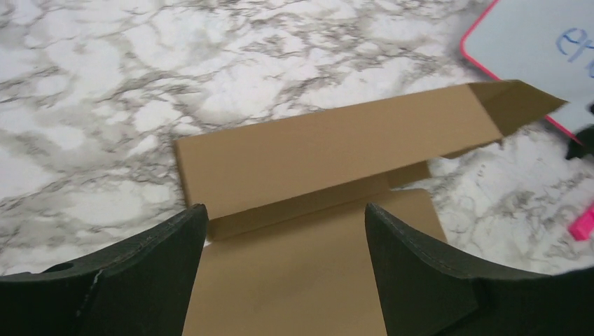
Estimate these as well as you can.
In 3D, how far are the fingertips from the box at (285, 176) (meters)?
About 0.064 metres
